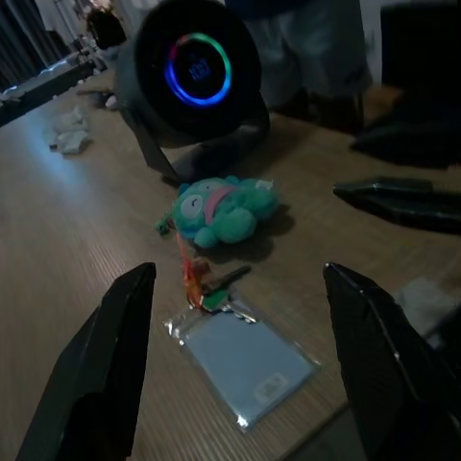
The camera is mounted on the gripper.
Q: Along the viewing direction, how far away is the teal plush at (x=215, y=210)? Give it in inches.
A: It's roughly 14.1 inches from the lens.
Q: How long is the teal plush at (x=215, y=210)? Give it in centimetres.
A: 10.2 centimetres, roughly.
